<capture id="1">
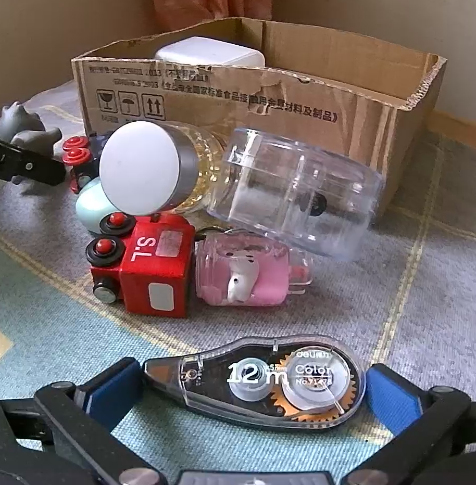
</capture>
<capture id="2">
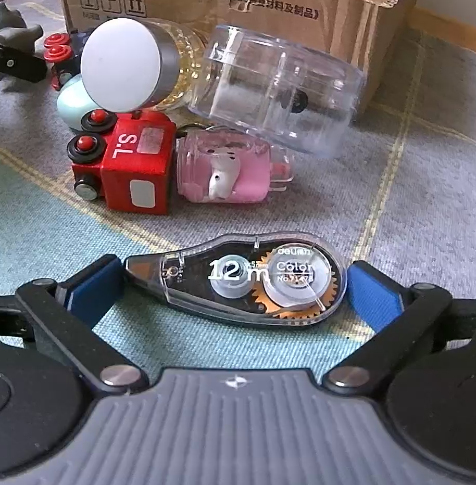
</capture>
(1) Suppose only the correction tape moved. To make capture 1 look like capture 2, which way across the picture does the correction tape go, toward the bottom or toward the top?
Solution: toward the top
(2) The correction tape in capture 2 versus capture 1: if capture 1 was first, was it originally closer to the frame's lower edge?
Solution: yes
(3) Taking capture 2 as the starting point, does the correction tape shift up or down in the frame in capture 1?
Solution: down
